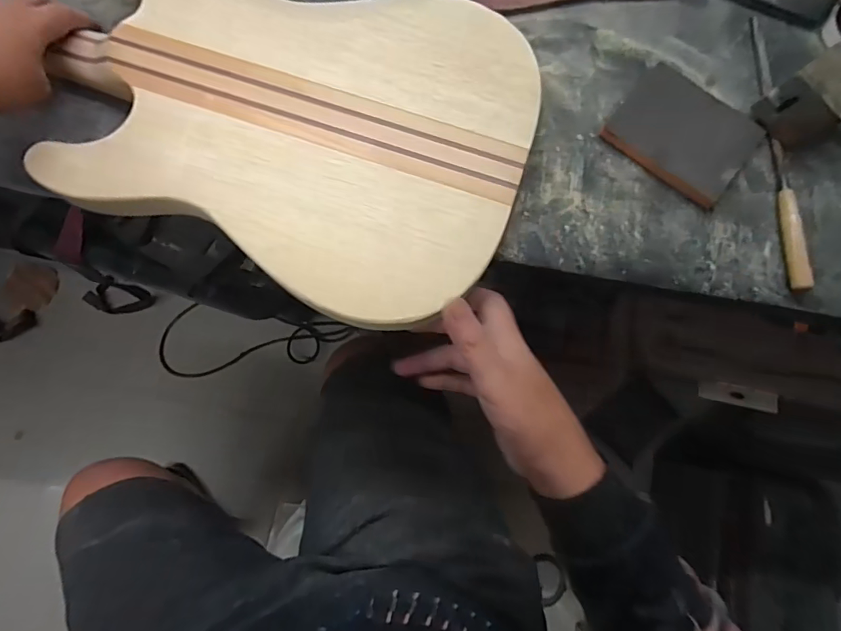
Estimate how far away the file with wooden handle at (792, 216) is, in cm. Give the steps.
Opposite edges: (775, 139), (803, 291)
True span ~ 13.7 cm
Span in the image = sqrt((803 - 775)**2 + (291 - 139)**2) = 155 px
Focal length ~ 470 px
Distance = focal length * true span / span in the image = 470 * 13.7 / 155 = 41.5 cm
